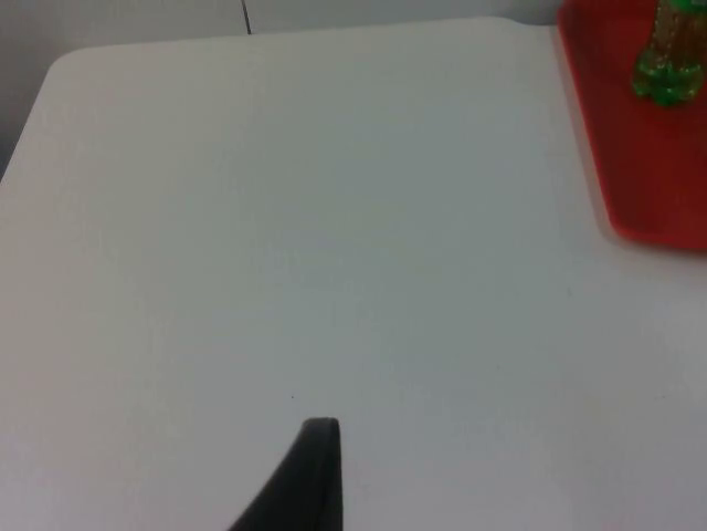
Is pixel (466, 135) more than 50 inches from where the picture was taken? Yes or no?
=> no
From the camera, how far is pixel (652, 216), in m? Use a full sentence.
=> From the viewpoint of this photo, pixel (652, 216) is 0.535 meters away.
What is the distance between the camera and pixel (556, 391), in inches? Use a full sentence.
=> The distance from the camera to pixel (556, 391) is 17.4 inches.
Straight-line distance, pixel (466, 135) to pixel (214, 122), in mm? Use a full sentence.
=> The distance separating pixel (466, 135) and pixel (214, 122) is roughly 236 millimeters.
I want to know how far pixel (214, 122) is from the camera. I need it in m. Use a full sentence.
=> The z-distance from the camera to pixel (214, 122) is 0.644 meters.
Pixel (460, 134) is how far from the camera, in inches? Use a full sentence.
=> In camera coordinates, pixel (460, 134) has a depth of 24.2 inches.
